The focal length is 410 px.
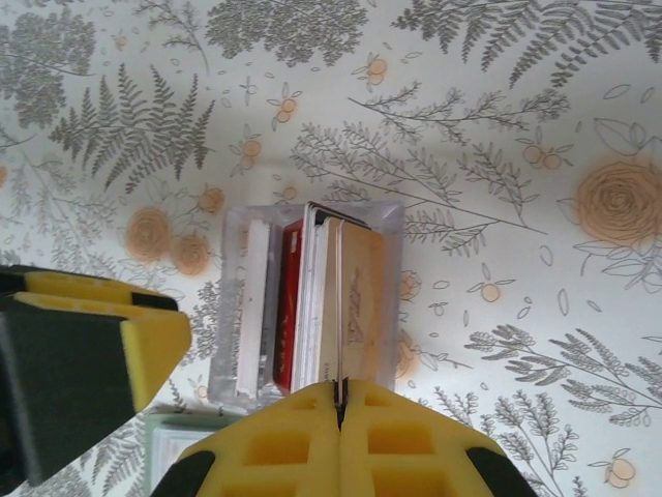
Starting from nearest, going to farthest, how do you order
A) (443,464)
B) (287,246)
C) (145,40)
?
(443,464) < (287,246) < (145,40)

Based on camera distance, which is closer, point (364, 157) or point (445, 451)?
point (445, 451)

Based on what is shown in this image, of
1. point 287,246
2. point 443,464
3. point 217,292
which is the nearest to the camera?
point 443,464

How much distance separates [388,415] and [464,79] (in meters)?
0.212

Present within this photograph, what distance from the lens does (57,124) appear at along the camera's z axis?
1.081 ft

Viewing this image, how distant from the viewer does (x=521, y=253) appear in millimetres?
211

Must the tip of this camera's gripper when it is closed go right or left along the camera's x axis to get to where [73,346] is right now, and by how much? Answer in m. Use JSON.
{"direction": "left", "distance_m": 0.086}

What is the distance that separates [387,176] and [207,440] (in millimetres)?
194

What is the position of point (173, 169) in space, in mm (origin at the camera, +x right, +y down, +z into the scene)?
(-115, -56, 287)

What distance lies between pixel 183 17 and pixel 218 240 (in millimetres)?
174

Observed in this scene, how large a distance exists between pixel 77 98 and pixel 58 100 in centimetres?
2.1

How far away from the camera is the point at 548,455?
198 mm

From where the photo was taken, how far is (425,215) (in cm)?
22.9

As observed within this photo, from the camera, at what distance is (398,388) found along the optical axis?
22.3 centimetres

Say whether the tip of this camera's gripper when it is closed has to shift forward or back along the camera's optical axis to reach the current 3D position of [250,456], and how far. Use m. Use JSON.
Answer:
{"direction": "back", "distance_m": 0.026}

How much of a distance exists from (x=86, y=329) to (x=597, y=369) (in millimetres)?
222

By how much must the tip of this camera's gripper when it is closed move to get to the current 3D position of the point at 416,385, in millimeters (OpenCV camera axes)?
(44, 40, 127)

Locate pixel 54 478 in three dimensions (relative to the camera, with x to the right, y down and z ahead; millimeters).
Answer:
(-204, 168, 292)

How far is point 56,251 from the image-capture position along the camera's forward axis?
315 millimetres

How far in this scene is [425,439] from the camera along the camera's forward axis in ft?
0.228

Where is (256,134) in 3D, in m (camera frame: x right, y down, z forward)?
(-0.052, -0.076, 0.269)

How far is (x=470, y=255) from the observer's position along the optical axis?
21.9 centimetres

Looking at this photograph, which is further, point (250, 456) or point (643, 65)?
point (643, 65)

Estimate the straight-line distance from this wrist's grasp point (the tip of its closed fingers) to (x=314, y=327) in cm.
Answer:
6.5

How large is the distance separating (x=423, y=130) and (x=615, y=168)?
0.328 feet

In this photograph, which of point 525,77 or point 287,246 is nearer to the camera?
point 287,246

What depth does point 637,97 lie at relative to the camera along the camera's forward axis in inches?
7.94
